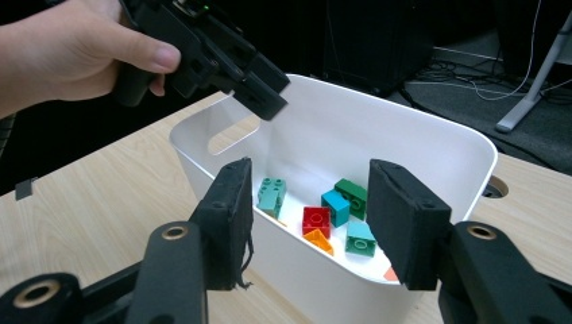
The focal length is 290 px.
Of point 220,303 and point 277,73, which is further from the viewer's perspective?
point 220,303

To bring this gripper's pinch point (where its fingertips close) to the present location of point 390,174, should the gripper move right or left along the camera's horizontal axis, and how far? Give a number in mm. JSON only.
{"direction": "right", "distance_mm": 22}

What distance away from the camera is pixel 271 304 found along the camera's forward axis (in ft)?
0.97

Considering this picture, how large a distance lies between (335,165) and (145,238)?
0.27m

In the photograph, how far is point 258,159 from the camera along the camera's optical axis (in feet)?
1.35

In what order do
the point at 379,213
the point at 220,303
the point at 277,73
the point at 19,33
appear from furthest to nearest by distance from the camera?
the point at 220,303, the point at 277,73, the point at 19,33, the point at 379,213

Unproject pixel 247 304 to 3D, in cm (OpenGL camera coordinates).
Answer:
(-3.9, -14.7, -29.9)

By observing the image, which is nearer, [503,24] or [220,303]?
[220,303]

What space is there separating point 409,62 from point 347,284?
1969 mm

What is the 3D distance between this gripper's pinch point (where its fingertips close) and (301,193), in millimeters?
295

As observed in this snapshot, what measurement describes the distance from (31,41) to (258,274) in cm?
27.4

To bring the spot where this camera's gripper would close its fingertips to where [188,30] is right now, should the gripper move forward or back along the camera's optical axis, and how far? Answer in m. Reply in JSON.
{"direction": "forward", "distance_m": 0.080}

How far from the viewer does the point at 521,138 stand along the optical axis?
144.2 centimetres

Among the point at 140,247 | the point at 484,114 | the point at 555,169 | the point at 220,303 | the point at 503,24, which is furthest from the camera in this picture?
the point at 503,24

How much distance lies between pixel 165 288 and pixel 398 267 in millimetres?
60

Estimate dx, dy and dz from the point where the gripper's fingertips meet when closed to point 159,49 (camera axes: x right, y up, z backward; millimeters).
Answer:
(-92, 80, -80)

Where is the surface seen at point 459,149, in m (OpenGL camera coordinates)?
(0.158, 0.011, -0.265)

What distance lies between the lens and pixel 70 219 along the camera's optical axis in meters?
0.41

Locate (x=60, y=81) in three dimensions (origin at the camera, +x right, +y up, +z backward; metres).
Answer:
(-0.167, 0.059, -0.216)

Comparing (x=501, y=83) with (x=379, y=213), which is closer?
(x=379, y=213)

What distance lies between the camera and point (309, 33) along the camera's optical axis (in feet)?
5.64

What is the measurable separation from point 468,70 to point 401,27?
80.5cm

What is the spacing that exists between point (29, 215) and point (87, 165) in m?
0.11

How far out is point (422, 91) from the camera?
186.8cm

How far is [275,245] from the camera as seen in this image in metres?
0.22

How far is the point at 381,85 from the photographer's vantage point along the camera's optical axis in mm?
1781

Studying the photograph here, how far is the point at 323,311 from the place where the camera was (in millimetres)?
233
